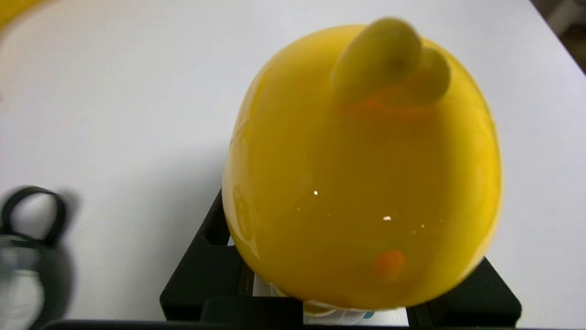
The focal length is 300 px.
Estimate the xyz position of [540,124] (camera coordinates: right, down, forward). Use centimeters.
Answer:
(19.8, -3.6, 23.9)

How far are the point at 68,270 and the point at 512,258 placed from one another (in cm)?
26.3

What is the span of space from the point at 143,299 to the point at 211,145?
108 mm

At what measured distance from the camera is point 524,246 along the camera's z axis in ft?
0.613

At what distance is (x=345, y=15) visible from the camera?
0.993ft

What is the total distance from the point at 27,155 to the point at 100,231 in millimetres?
88

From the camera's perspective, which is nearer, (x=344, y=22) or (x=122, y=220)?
(x=122, y=220)

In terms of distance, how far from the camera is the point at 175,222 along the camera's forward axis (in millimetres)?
188

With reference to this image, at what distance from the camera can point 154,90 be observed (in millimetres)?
246

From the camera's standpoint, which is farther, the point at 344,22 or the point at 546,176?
the point at 344,22

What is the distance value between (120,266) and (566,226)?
0.925ft

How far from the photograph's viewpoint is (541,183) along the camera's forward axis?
21.1cm

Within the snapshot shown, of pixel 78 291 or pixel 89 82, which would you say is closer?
pixel 78 291

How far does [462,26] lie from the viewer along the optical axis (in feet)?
0.982

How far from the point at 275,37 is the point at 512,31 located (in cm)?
23.8

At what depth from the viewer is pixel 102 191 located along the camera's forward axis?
0.198m

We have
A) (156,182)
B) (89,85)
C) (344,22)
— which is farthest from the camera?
(344,22)

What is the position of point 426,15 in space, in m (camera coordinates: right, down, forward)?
(0.136, -0.159, 0.306)

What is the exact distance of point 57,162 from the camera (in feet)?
0.681

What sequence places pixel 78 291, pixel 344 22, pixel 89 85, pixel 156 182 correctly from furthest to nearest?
1. pixel 344 22
2. pixel 89 85
3. pixel 156 182
4. pixel 78 291

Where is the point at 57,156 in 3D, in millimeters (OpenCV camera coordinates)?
(-169, -9, 210)

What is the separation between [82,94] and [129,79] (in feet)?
0.122

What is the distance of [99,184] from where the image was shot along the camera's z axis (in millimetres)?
201
